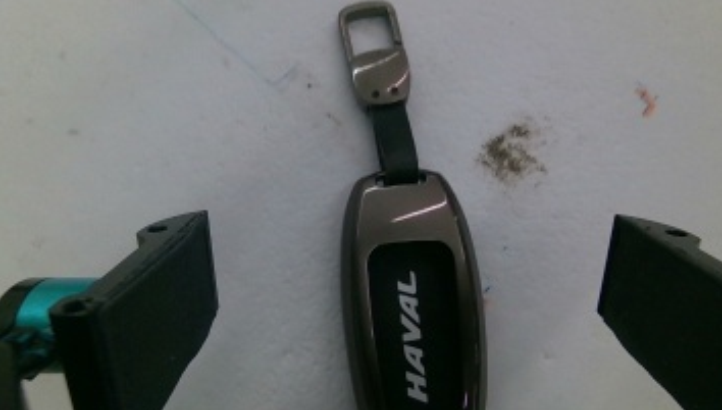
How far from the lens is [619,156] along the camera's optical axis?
0.512ft

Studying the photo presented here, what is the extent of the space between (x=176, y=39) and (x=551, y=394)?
0.588ft

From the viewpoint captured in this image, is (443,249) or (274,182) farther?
(274,182)

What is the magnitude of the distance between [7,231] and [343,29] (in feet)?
0.440

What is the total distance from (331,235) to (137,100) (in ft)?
0.279

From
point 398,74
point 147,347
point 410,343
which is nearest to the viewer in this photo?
point 147,347

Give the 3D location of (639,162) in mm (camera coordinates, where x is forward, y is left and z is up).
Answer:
(156, -99, 15)

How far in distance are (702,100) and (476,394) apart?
13.5 cm

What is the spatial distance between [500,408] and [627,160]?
9.7 cm

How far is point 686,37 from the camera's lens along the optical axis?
16.5cm

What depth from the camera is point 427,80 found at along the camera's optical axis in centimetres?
16.1

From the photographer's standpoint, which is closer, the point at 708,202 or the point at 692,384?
the point at 692,384

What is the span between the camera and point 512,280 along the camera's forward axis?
14.7cm

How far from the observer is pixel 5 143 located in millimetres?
155

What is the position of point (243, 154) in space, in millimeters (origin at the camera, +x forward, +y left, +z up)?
(155, 41, 18)

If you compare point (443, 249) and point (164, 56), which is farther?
point (164, 56)

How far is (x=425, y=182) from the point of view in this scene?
0.137m

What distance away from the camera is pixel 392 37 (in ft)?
0.538

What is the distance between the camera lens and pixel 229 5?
167 mm

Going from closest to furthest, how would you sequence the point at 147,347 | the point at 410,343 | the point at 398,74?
1. the point at 147,347
2. the point at 410,343
3. the point at 398,74

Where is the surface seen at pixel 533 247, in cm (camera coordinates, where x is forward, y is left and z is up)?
(14.9, -5.8, -1.5)

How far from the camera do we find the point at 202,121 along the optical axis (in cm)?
15.7

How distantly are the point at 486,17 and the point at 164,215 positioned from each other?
0.449 feet
